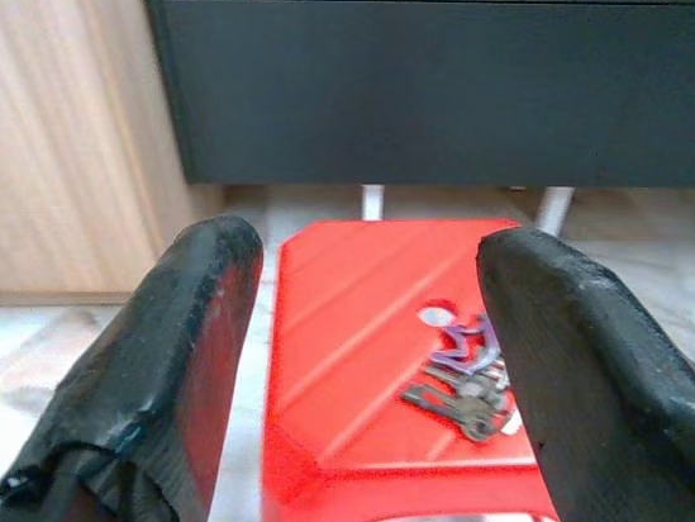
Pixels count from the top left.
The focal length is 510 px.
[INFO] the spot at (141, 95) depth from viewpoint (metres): 0.780
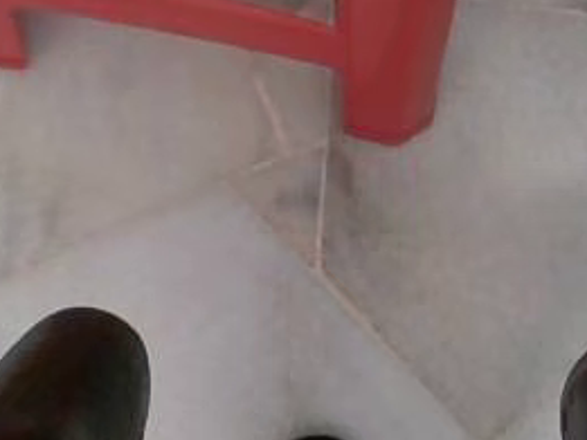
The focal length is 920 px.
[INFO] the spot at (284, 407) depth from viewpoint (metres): 0.635
